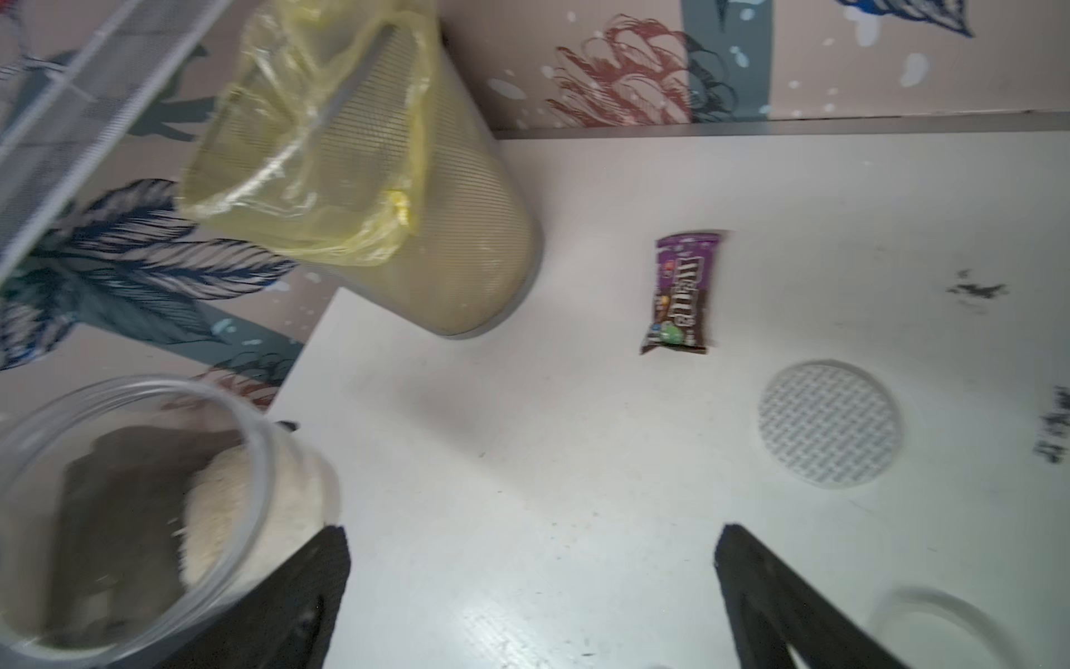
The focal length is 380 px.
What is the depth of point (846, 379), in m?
0.290
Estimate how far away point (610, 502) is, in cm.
33.6
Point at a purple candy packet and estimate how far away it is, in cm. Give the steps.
Location: (685, 252)
Edge pixels: (673, 348), (689, 232)
Apparent size = √((689 - 673)² + (348 - 232)²) = 117 px
Real size ≈ 12.0 cm
Depth = focal length · real size / apparent size = 380 · 12.0 / 117 = 39.0 cm
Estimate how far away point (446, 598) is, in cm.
37.1
